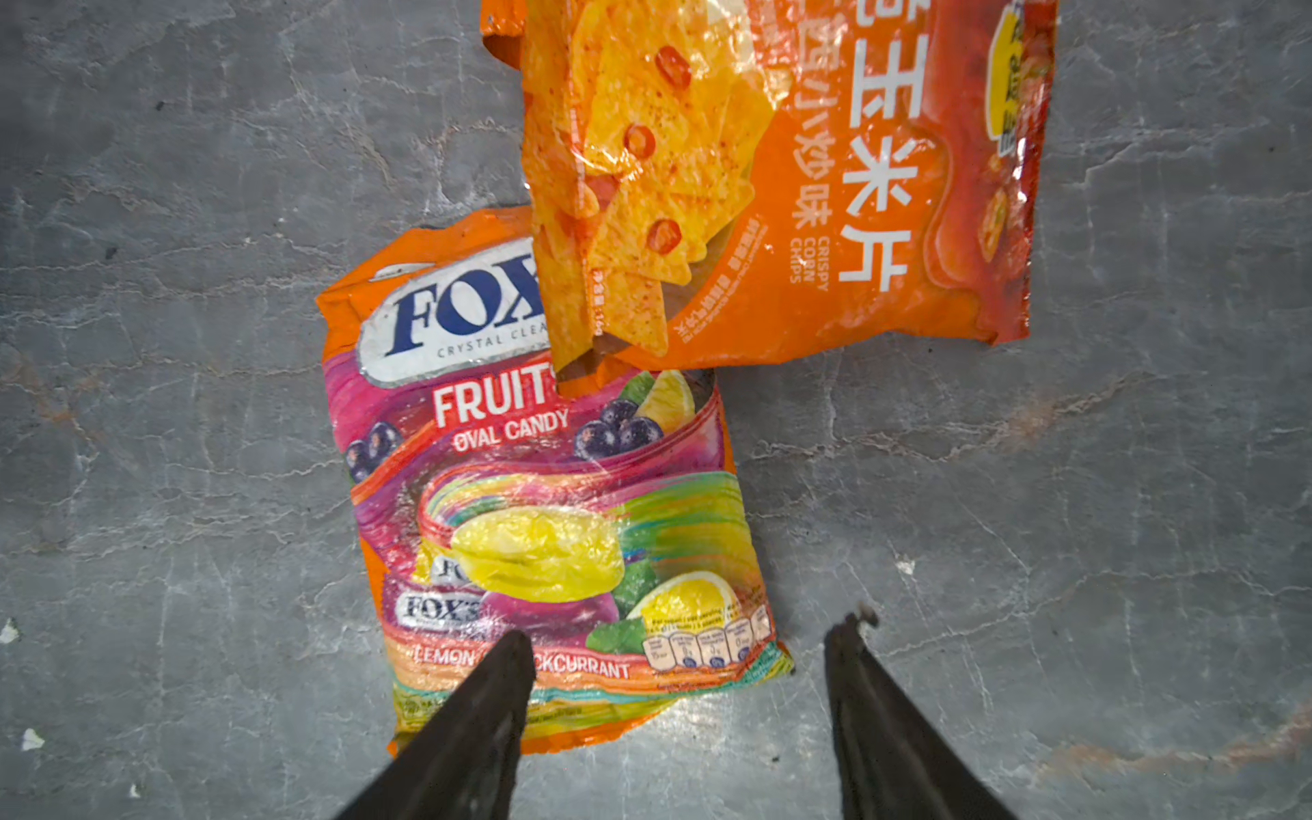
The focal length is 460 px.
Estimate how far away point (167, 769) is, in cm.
17.6
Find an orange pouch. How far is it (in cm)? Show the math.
Position in the image: (781, 160)
Edge pixels: (531, 193), (1034, 193)
Size in the image = 1034 - 531 = 503 px
Actual size ≈ 13.4 cm
Depth = focal length · actual size / size in the image = 460 · 13.4 / 503 = 12.3 cm
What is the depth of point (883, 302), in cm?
12.1
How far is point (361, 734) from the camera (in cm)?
16.8
